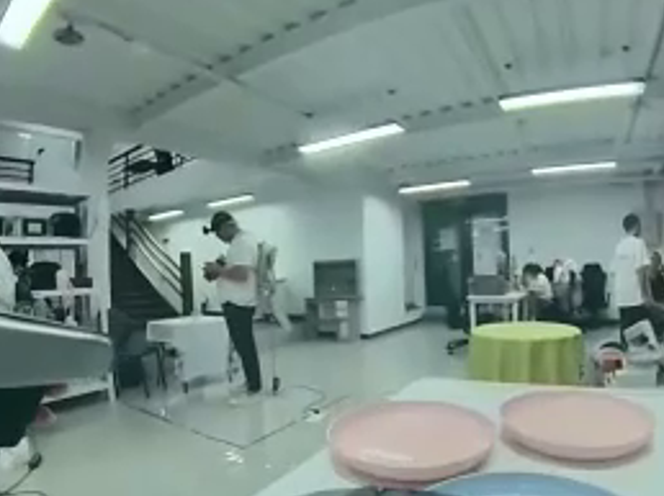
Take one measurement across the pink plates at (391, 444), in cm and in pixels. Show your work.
Physical size ≈ 24.4 cm
Endpoints: (330, 444), (492, 444)
Size in pixels = 492 - 330 = 162 px
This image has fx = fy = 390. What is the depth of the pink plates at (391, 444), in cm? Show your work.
Depth = focal length × physical size / size in pixels = 390 × 24.4 / 162 = 58.7 cm
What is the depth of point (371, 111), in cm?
417.0
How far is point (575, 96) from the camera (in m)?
2.84
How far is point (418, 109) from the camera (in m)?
4.13
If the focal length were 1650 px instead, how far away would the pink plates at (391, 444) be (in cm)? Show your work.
Depth = focal length × physical size / size in pixels = 1650 × 24.4 / 162 = 248.5 cm
